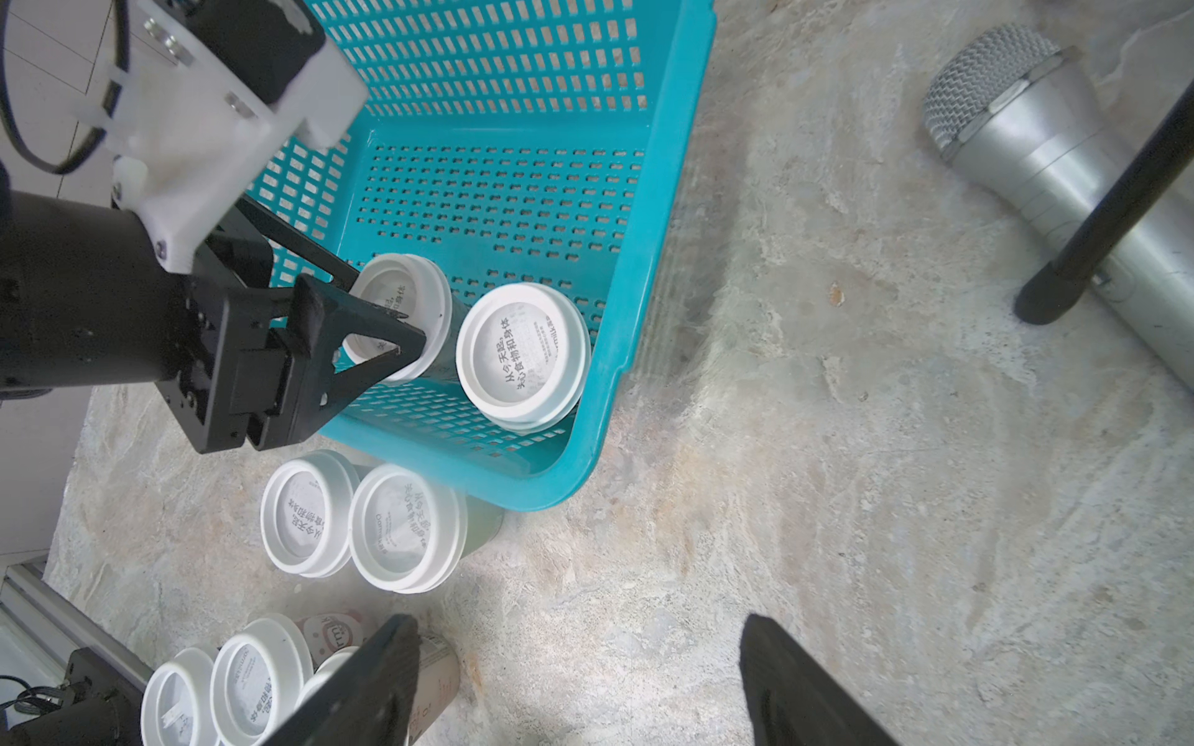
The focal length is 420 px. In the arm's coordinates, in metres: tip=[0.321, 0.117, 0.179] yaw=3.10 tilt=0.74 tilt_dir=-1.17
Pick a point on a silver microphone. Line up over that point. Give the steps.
Silver microphone: at (1017, 125)
Where the gripper would land: (683, 539)
Error right in the picture: about 0.154 m
Error up in the picture: about 0.174 m
Picture right, in the arm's axes = (cos(yaw), sin(yaw)) = (cos(3.10), sin(3.10)) = (-0.999, 0.042)
Picture up, in the arm's axes = (-sin(yaw), cos(yaw)) = (-0.042, -0.999)
Move = error right * picture right + error up * picture up = 0.154 * (-0.999, 0.042) + 0.174 * (-0.042, -0.999) = (-0.161, -0.167) m
Goal = tip + move = (0.321, 0.117) + (-0.161, -0.167) = (0.160, -0.050) m
Distance to move = sqrt((-0.161)^2 + (-0.167)^2) = 0.232 m
Already lined up (within 0.02 m)? 0.232 >= 0.02, so no
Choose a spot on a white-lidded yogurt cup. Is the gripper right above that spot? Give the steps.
White-lidded yogurt cup: at (524, 353)
Where the gripper would land: (683, 539)
Error right in the picture: about -0.068 m
Error up in the picture: about 0.092 m
Picture right, in the arm's axes = (cos(yaw), sin(yaw)) = (cos(3.10), sin(3.10)) = (-0.999, 0.042)
Picture up, in the arm's axes = (-sin(yaw), cos(yaw)) = (-0.042, -0.999)
Move = error right * picture right + error up * picture up = -0.068 * (-0.999, 0.042) + 0.092 * (-0.042, -0.999) = (0.064, -0.095) m
Goal = tip + move = (0.321, 0.117) + (0.064, -0.095) = (0.385, 0.022) m
Distance to move = sqrt(0.064^2 + (-0.095)^2) = 0.115 m
Lined up (within 0.02 m)? 0.115 >= 0.02, so no
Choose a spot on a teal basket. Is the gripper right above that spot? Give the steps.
Teal basket: at (507, 159)
Where the gripper would land: (683, 539)
Error right in the picture: about -0.123 m
Error up in the picture: about 0.258 m
Picture right, in the arm's axes = (cos(yaw), sin(yaw)) = (cos(3.10), sin(3.10)) = (-0.999, 0.042)
Picture up, in the arm's axes = (-sin(yaw), cos(yaw)) = (-0.042, -0.999)
Move = error right * picture right + error up * picture up = -0.123 * (-0.999, 0.042) + 0.258 * (-0.042, -0.999) = (0.112, -0.263) m
Goal = tip + move = (0.321, 0.117) + (0.112, -0.263) = (0.433, -0.146) m
Distance to move = sqrt(0.112^2 + (-0.263)^2) = 0.286 m
Lined up (within 0.02 m)? 0.286 >= 0.02, so no
